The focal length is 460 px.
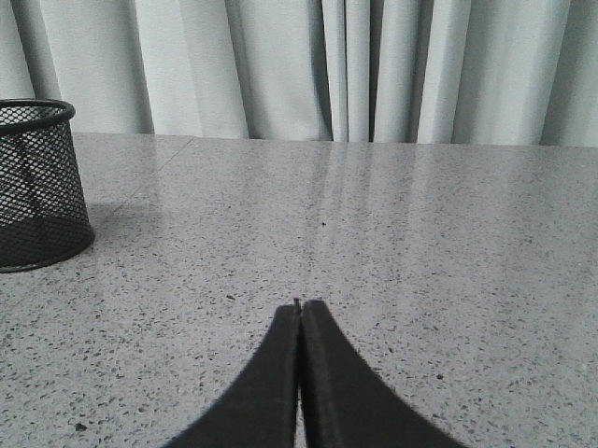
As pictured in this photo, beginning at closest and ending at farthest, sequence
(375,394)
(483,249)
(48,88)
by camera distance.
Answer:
1. (375,394)
2. (483,249)
3. (48,88)

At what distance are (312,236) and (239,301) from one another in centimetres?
9.8

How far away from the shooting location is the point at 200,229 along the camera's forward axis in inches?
14.35

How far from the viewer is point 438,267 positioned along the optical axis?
1.030 ft

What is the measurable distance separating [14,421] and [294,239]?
20.5 cm

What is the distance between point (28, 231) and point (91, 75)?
377 mm

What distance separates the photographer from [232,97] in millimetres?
608

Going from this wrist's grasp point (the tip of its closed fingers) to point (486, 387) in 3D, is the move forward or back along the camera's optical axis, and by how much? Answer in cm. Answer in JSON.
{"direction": "forward", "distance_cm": 9.9}

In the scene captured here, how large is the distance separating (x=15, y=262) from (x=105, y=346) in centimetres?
11.1

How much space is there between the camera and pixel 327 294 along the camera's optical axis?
283mm

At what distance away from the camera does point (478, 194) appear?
437 millimetres

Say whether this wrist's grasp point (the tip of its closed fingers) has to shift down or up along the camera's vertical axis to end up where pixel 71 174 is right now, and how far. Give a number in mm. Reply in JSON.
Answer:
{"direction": "up", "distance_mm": 59}

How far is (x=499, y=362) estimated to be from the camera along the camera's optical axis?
231 millimetres

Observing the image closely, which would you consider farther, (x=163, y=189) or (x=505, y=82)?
(x=505, y=82)

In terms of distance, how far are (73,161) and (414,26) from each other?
0.439 meters

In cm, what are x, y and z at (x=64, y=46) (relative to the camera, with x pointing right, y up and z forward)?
(-30.1, 21.3, 58.5)

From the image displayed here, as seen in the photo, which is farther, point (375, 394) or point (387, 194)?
point (387, 194)

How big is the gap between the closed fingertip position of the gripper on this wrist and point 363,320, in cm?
14.9

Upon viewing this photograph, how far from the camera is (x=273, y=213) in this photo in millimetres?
394

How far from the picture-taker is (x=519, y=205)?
41.1 centimetres

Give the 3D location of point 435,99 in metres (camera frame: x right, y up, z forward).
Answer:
(0.172, 0.148, 0.592)

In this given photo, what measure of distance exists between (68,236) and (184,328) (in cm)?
12.6

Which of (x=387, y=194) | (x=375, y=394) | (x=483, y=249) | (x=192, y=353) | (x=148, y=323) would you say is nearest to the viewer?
(x=375, y=394)

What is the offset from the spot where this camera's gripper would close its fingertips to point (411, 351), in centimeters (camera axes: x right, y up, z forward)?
(5.6, -3.9, 12.0)

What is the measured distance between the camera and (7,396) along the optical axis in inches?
8.15

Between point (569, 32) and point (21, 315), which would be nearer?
point (21, 315)

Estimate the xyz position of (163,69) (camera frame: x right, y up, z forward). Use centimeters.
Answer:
(-17.9, 18.7, 59.5)
